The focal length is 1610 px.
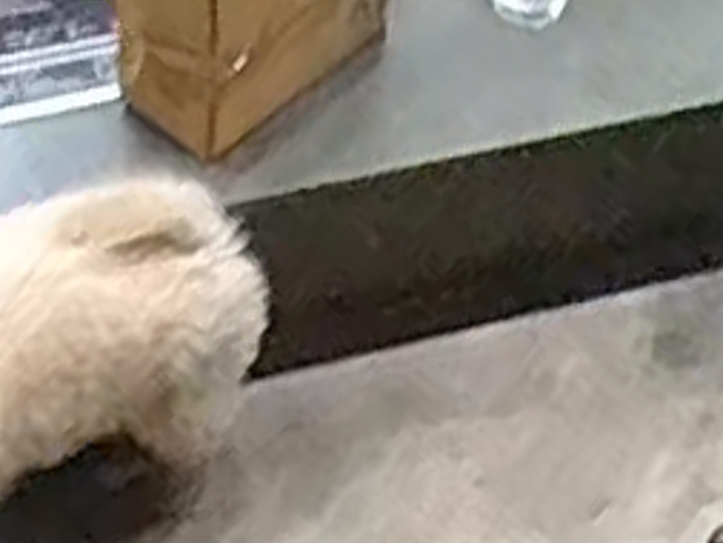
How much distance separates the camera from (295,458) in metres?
1.064

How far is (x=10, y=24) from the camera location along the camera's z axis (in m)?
1.089

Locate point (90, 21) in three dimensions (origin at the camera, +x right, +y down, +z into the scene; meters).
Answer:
(-0.183, -0.168, 1.077)

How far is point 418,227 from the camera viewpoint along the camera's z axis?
3.539 ft

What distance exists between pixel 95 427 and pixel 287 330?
18.7 cm

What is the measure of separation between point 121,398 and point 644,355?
0.383 meters

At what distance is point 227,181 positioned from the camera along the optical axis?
0.996 m

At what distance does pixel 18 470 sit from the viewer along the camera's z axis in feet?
2.951

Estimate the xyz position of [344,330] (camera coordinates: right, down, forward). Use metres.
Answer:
(-0.012, 0.039, 1.090)

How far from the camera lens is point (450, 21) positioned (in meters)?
1.082

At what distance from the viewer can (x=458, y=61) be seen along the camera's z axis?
1.077 m

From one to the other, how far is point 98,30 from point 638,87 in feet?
1.212

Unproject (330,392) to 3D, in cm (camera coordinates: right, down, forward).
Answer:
(-2.1, 8.1, 109.0)

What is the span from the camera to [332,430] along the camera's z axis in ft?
3.540

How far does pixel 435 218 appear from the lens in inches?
42.63

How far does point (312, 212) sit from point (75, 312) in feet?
0.676

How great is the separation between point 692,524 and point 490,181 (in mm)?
257

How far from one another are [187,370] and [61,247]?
9.8 cm
